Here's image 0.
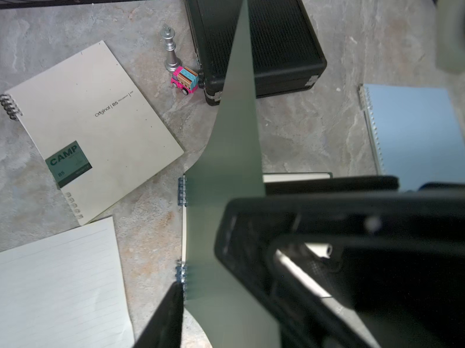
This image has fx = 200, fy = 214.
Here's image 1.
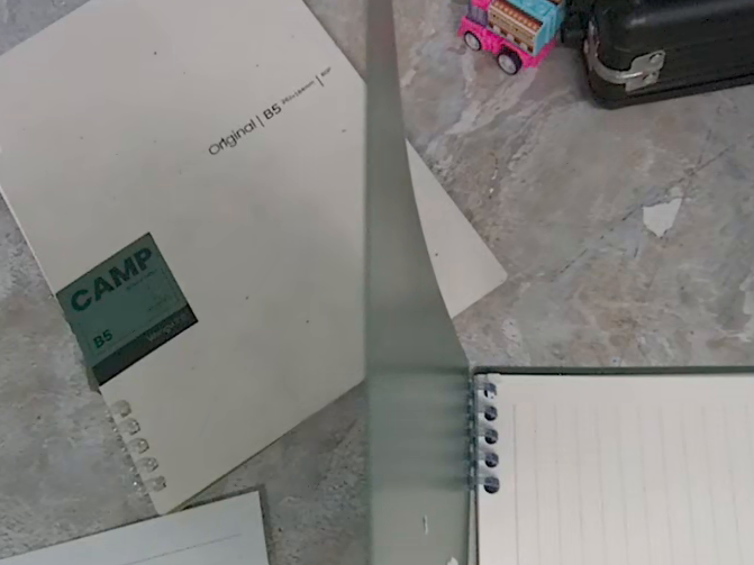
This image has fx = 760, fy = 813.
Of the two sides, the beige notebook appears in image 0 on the left.
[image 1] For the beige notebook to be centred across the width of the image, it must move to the right.
